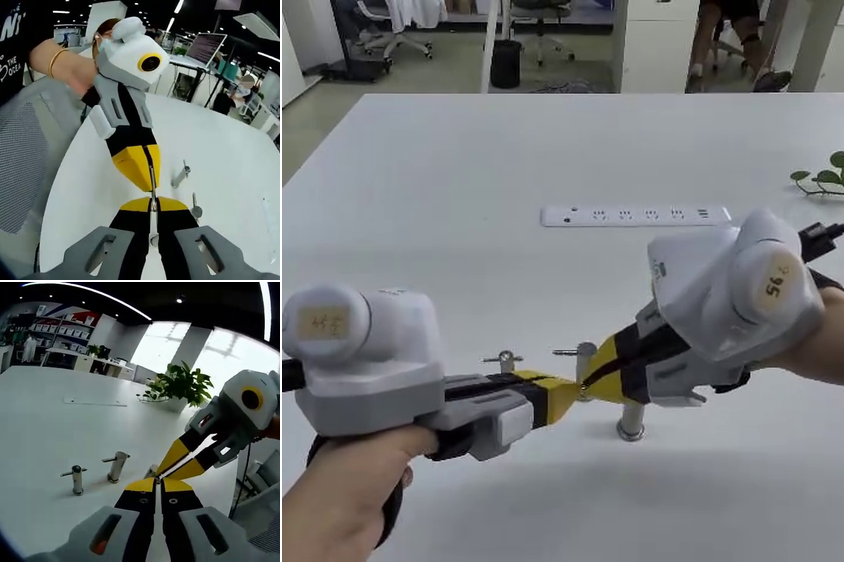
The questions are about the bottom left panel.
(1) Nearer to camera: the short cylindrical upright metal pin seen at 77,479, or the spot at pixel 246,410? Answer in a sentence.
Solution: Between the spot at pixel 246,410 and the short cylindrical upright metal pin seen at 77,479, the nearer to the camera turns out to be the spot at pixel 246,410.
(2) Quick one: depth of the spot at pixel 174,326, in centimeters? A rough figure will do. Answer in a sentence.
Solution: Relative to the camera, the spot at pixel 174,326 sits at a depth of 285 centimeters.
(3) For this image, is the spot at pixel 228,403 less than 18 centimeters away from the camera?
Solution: yep
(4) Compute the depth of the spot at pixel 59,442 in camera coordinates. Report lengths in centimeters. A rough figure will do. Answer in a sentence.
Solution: The spot at pixel 59,442 sits 23 centimeters from the camera.
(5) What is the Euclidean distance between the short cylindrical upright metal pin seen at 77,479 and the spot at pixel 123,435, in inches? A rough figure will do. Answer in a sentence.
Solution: The short cylindrical upright metal pin seen at 77,479 and the spot at pixel 123,435 are 9 inches apart.
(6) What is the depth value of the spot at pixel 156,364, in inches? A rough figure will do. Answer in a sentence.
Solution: Seen from the camera, the spot at pixel 156,364 lies at a depth of 130 inches.
